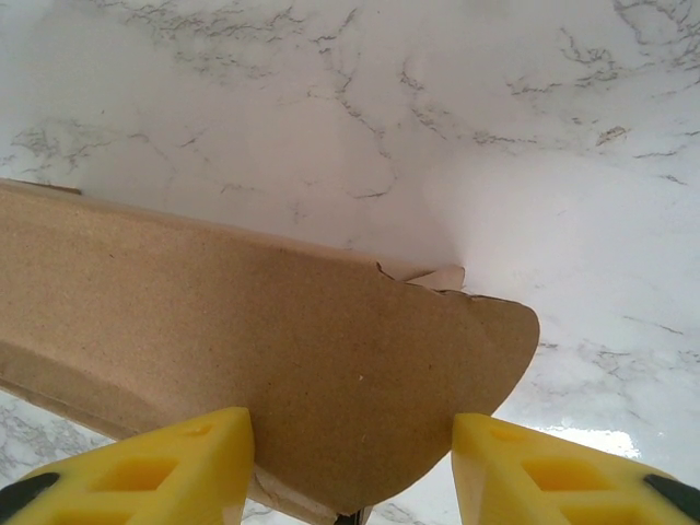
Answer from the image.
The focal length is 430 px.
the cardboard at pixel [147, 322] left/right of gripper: left
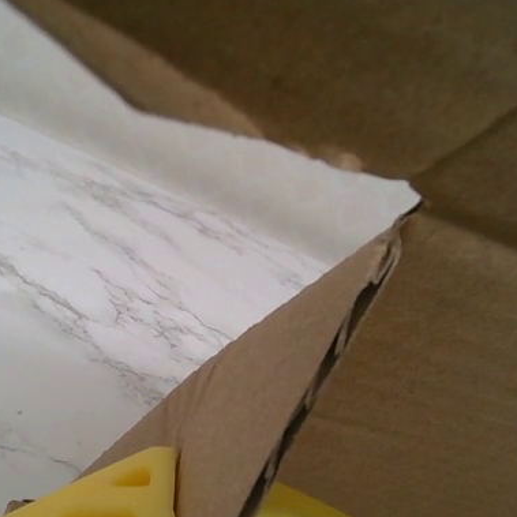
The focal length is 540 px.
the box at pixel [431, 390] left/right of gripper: right
